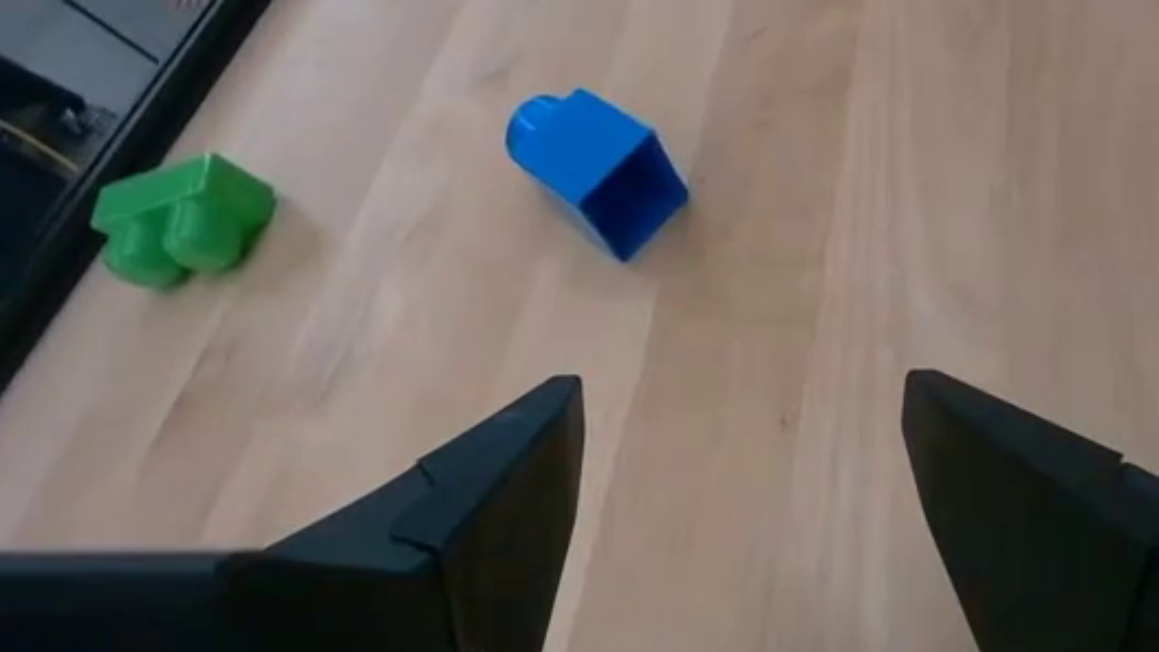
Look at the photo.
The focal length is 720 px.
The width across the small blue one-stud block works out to 1.2 inches.
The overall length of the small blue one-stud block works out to 2.3 inches.
